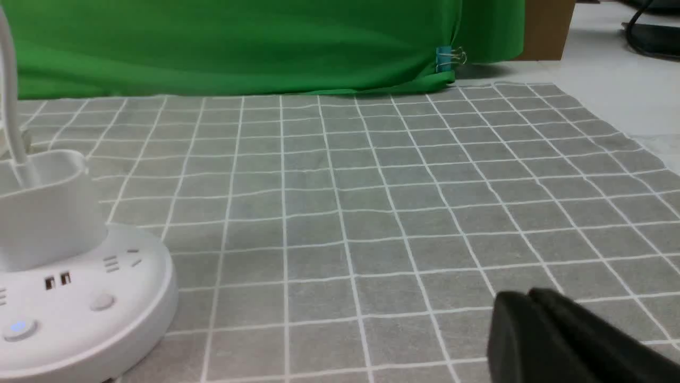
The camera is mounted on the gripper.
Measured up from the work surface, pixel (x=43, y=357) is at 3.1 cm.
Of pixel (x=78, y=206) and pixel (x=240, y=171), pixel (x=78, y=206) is higher.
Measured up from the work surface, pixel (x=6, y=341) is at 3.3 cm.
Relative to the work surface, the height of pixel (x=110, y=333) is 3.0 cm.
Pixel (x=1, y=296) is 3.2 cm above the work surface.
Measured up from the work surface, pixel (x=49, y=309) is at 3.3 cm.
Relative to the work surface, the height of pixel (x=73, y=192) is 7.7 cm.
